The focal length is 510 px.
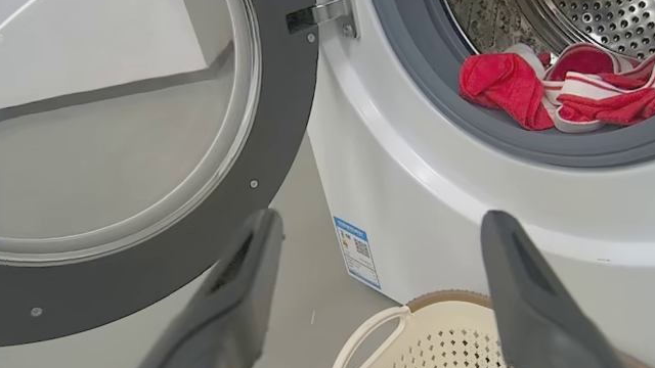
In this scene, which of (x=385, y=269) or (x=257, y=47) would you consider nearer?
(x=257, y=47)

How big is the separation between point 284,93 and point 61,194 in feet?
0.704

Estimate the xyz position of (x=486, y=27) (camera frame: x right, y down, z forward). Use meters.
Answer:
(0.224, -0.223, 0.697)

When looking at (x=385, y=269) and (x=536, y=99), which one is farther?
(x=385, y=269)

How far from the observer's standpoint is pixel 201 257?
51.5 cm

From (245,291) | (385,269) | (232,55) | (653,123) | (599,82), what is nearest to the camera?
(245,291)

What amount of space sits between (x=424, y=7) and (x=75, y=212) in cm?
36.9

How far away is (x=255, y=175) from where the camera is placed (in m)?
0.515

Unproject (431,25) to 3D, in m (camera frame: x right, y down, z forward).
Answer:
(0.101, -0.158, 0.490)

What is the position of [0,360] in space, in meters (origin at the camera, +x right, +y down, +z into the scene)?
(-0.524, 0.283, 0.831)

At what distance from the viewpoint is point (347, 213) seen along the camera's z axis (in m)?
0.676

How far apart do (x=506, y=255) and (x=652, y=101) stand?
33.8cm

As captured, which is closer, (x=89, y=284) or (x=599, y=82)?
(x=599, y=82)

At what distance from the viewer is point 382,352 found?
20.19 inches

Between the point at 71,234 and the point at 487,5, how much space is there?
0.601 m

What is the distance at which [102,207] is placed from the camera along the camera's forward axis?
1.498ft

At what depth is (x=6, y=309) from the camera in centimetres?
42.7

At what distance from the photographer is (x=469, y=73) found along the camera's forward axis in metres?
0.456

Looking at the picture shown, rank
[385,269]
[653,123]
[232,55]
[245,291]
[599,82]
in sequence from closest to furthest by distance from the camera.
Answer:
[245,291] < [653,123] < [599,82] < [232,55] < [385,269]

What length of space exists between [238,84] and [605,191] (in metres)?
0.332

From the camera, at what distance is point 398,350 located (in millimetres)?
530

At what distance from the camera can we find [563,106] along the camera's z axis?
0.410 meters

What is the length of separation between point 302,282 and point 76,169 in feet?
1.529
